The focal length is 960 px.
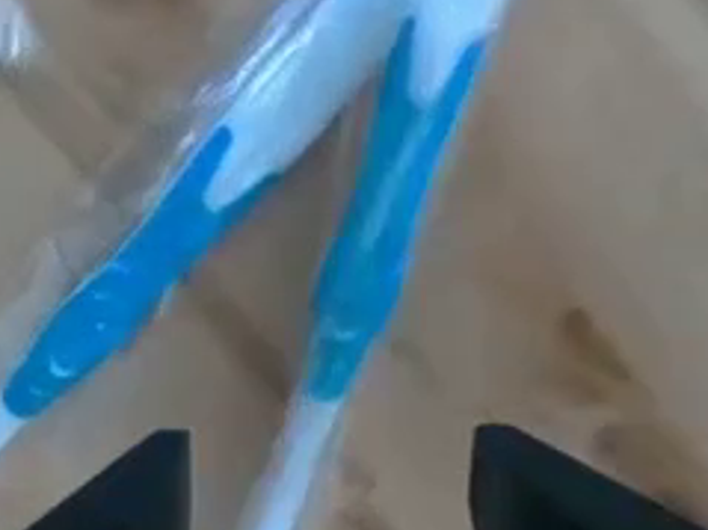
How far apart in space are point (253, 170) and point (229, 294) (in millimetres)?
22

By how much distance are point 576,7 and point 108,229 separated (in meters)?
0.084

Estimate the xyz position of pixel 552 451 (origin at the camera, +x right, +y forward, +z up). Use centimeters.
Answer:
(2.0, 9.8, -1.9)

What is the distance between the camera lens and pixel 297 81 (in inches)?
6.03

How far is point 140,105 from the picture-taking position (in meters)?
0.160

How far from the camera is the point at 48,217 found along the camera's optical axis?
161 millimetres

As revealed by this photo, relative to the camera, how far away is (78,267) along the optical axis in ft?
0.529

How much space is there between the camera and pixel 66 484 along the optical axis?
0.538ft

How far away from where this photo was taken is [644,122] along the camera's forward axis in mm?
159

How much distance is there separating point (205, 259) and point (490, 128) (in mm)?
51

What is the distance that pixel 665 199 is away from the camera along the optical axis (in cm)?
16.0

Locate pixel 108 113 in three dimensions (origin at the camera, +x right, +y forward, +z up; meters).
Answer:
(-0.042, 0.160, 0.026)

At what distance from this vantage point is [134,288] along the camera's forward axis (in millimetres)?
158

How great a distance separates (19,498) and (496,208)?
0.317ft

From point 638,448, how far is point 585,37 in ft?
0.221

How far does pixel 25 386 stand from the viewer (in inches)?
6.32

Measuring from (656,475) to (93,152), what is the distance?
0.354 feet

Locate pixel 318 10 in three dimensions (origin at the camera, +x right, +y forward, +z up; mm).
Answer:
(-6, 154, 40)
